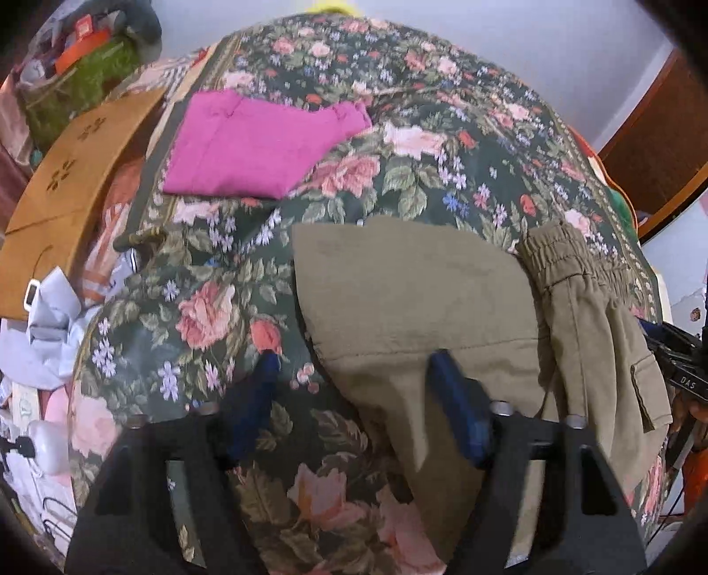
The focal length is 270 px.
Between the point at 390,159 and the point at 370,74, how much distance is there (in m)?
0.342

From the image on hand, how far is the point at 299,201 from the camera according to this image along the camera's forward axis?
0.573ft

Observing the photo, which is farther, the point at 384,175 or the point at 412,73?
the point at 412,73

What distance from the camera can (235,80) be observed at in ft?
0.975

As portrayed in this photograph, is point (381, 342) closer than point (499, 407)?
No

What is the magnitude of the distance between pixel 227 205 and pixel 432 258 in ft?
0.643

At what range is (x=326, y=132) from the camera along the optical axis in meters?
0.302

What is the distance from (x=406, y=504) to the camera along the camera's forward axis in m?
0.092

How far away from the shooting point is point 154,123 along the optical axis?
0.344m

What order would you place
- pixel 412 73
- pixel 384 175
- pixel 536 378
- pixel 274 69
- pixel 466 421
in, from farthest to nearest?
1. pixel 412 73
2. pixel 274 69
3. pixel 384 175
4. pixel 536 378
5. pixel 466 421

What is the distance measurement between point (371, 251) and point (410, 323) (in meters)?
0.042

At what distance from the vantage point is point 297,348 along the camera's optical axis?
133 mm

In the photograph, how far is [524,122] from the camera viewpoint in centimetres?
36.3

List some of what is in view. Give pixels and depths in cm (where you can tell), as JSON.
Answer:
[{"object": "folded magenta garment", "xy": [248, 146], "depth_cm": 26.0}, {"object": "floral bedspread", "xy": [398, 176], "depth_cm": 18.7}, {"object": "wooden board", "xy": [66, 176]}]

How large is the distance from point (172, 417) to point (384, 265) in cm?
18.5

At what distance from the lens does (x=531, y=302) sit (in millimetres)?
146

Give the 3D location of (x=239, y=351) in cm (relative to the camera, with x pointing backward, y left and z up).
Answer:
(-12.7, 5.9, -3.4)

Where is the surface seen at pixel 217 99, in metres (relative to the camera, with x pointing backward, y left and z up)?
(-0.260, 0.180, 0.243)
